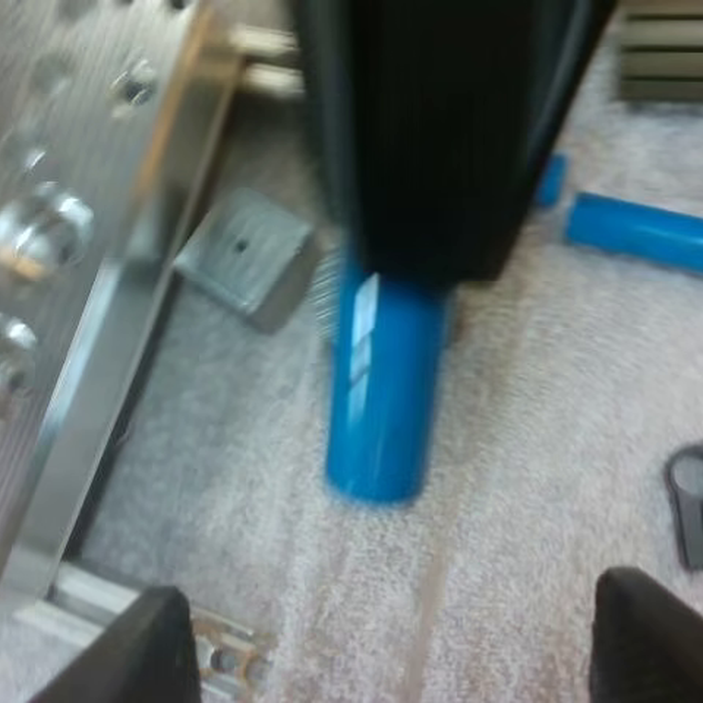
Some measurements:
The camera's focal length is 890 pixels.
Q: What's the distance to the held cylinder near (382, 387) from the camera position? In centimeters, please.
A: 13.5cm
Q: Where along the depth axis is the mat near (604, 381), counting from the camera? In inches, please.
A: 12.4in
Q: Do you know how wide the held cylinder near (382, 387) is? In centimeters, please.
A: 1.6cm
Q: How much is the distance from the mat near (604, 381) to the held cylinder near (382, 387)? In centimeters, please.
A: 19.8cm
